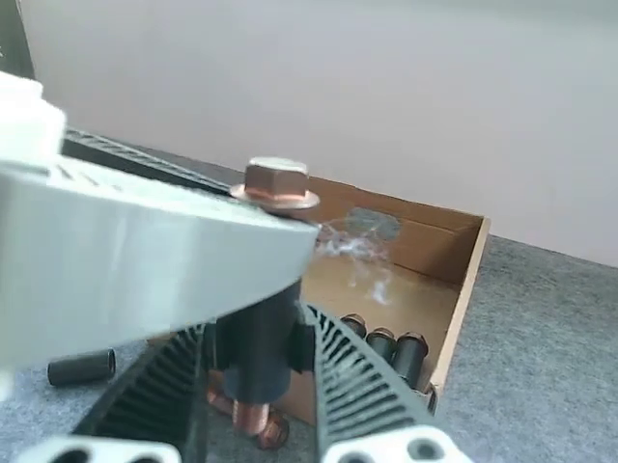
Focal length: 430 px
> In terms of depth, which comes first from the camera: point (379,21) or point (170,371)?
Point (170,371)
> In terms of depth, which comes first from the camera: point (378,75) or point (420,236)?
Point (420,236)
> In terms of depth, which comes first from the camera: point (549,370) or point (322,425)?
Point (322,425)
